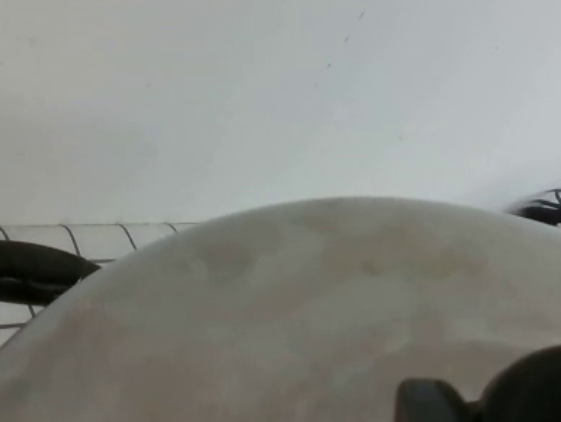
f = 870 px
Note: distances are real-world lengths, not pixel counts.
Could you work out the distance between the point at [326, 268] and the point at [432, 121]? 0.57 m
Is the point at [297, 309] in excess of 0.4 m from the lens? no
what depth is the point at [217, 178] at 0.65 m
Please give distance of the point at [458, 89] from the point at [96, 114]. 0.33 m
whats closer to the camera the point at [432, 121] or the point at [96, 114] the point at [96, 114]
distance camera the point at [397, 169] 0.82 m
Quick one: depth of the point at [326, 268]? 0.20 m
Find the distance between the point at [458, 89] and the camera. 0.71 m
